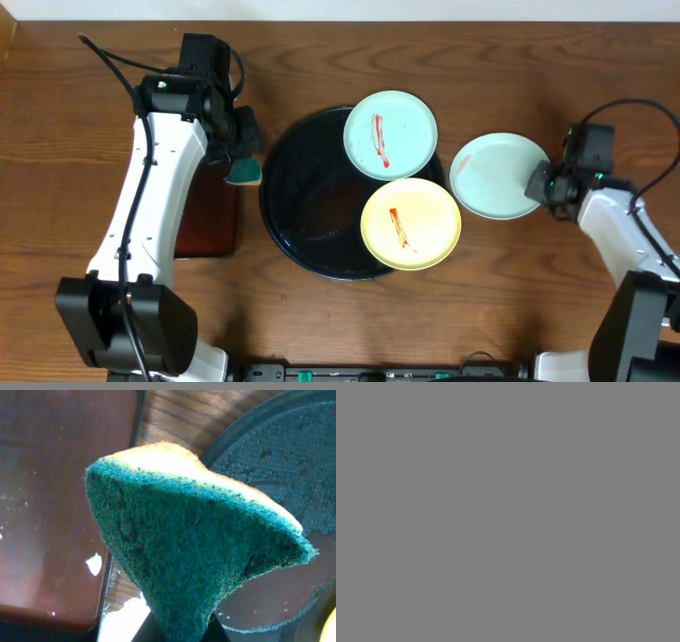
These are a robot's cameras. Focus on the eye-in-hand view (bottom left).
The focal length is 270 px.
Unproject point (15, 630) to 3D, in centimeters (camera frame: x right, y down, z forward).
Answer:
(-15.3, 11.5, 27.0)

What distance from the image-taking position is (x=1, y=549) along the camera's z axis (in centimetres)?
26.1

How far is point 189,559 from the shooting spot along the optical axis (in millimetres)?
68

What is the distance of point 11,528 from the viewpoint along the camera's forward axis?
0.846 feet

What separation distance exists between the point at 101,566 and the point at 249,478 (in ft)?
0.566

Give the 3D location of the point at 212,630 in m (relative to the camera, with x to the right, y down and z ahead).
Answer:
(0.012, 0.031, 0.070)

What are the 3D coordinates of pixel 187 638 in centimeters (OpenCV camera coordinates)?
(0.6, 3.4, 7.3)

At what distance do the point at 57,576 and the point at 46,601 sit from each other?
30 millimetres

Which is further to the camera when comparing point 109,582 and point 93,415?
point 109,582

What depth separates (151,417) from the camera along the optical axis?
0.246m

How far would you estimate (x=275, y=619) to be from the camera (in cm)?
29.1

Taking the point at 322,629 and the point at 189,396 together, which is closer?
the point at 189,396

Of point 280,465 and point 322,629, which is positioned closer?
point 280,465

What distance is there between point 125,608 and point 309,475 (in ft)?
0.769

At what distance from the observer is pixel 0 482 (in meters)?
0.249

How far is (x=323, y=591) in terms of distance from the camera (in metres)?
0.288

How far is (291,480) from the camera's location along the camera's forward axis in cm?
26.1

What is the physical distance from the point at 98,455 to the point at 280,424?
173mm

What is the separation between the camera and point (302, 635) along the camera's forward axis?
298 mm

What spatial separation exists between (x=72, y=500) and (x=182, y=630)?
211mm

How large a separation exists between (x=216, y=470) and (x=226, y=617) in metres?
0.158
